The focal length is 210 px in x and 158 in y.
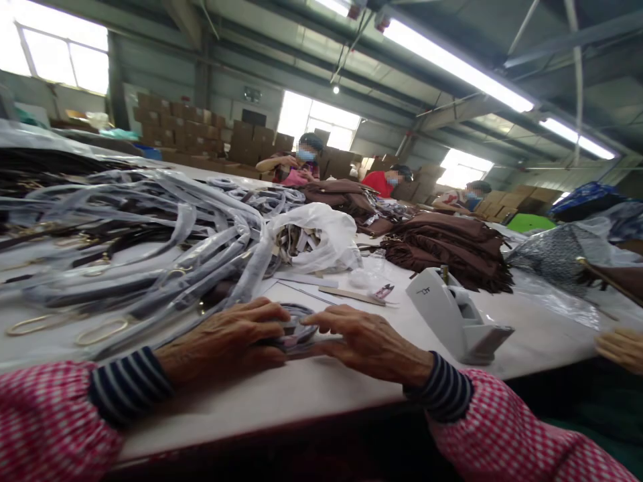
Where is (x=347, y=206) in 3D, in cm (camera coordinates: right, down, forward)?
(13.0, -21.8, 99.3)

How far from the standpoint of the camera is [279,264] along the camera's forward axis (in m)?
0.46

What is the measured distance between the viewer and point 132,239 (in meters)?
0.46

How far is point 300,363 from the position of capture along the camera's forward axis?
0.27 m

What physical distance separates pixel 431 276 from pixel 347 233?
8.86 inches

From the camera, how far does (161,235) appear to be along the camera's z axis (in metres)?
0.49

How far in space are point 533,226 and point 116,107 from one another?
7430 mm

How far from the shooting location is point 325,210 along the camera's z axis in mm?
518

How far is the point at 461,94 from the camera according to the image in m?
4.11

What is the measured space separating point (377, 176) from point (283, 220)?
1.72 m

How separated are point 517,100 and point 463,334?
1.74m

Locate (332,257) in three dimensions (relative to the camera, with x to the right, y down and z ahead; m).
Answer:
(0.027, 0.049, 0.480)

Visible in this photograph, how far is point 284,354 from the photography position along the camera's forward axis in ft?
0.88

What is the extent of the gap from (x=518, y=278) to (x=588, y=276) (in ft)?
0.89

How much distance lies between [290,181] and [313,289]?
1420mm

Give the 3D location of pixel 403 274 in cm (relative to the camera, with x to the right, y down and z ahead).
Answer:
(23.2, 12.5, 57.1)

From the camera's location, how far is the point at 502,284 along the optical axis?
0.63 m

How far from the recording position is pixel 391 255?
64.2 cm
